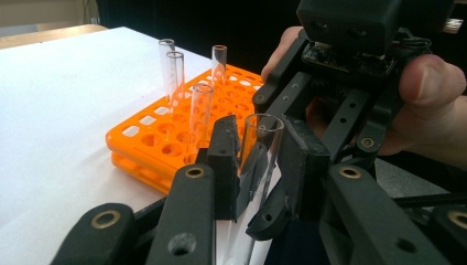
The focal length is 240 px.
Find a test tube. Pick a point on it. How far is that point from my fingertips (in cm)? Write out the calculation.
Where the fingertips would meet: pixel (254, 136), depth ≈ 11.2 cm
Test tube: pixel (203, 91), depth ≈ 17.6 cm
Forward = object depth - fingertip depth = 17.6 - 11.2 = 6.4 cm
Right of the fingertips ≈ -3.2 cm
Down from the fingertips ≈ -3.2 cm
Total distance = √(forward² + right² + down²) = √(6.4² + (-3.2)² + (-3.2)²) = 7.8 cm
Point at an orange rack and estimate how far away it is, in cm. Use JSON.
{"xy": [147, 140], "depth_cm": 22.2}
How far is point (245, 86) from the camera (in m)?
0.342
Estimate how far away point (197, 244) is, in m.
0.048
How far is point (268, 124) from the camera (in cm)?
9.1
